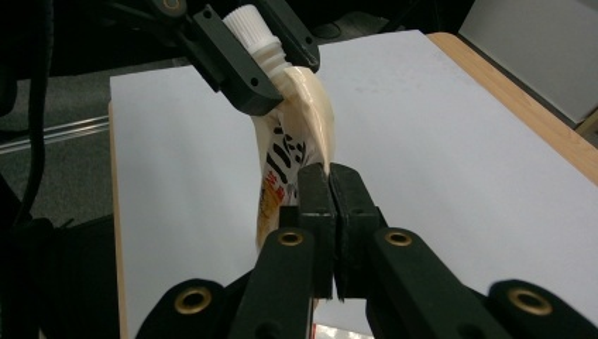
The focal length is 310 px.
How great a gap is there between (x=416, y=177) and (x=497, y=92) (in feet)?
0.830

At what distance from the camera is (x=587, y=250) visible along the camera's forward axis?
0.297 metres

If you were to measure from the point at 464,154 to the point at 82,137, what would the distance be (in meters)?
1.344

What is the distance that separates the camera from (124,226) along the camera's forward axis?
290 mm

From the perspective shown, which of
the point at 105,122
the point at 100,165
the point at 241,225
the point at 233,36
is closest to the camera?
the point at 233,36

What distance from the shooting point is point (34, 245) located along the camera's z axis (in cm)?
34.9

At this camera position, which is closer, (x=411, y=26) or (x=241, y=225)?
(x=241, y=225)

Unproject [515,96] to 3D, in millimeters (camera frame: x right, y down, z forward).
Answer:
(334, -111, 468)

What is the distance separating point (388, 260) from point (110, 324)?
1.244ft

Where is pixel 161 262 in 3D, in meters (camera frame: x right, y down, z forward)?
(-0.122, 0.083, 0.271)

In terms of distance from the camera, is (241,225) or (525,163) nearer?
(241,225)

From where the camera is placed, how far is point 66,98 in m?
1.328

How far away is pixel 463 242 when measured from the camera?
0.297m

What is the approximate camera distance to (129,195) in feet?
1.023

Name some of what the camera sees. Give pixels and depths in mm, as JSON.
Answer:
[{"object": "cap", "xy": [251, 33], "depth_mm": 112}]

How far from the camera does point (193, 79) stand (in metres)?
0.428

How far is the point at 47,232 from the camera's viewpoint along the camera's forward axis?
14.56 inches

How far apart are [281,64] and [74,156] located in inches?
52.03
